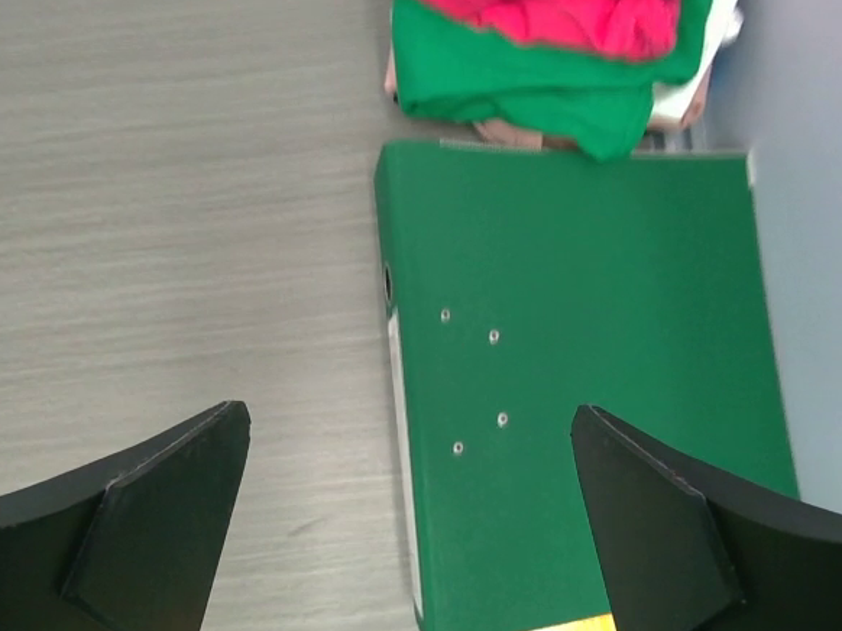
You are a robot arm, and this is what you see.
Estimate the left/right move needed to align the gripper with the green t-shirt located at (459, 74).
The lateral shift required before the jaws line up with the green t-shirt is 2.8 centimetres right.

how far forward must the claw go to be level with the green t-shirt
To be level with the green t-shirt, the gripper must still advance 27.9 centimetres.

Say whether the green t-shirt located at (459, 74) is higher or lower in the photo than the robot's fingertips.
The green t-shirt located at (459, 74) is higher in the photo.

